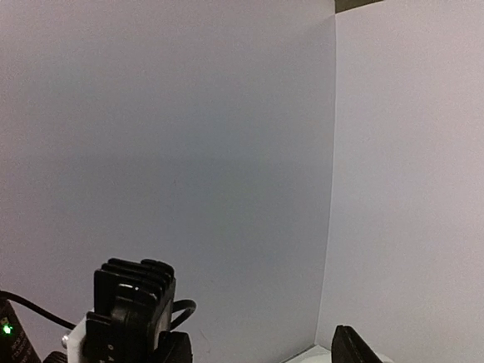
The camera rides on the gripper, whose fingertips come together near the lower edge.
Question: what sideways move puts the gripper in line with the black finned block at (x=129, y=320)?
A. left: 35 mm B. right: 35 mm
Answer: A.

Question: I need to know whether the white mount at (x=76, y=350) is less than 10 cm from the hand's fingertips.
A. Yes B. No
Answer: A.

